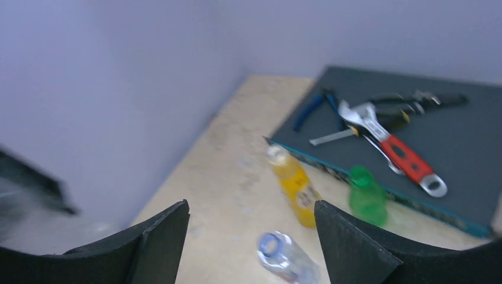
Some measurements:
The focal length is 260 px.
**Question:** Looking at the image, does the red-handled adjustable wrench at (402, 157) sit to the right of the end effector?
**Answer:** Yes

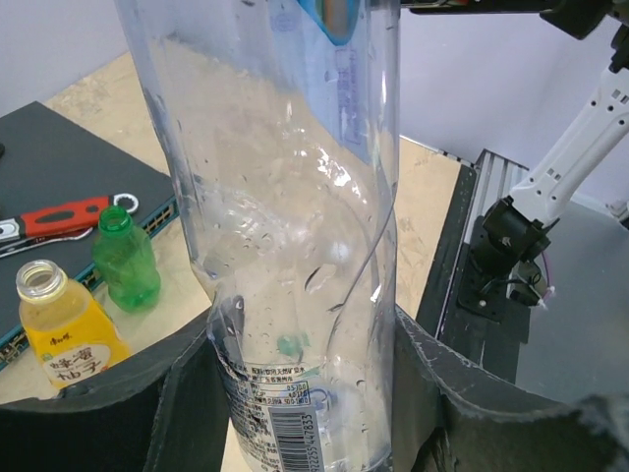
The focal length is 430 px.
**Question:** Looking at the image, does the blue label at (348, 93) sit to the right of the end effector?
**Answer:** Yes

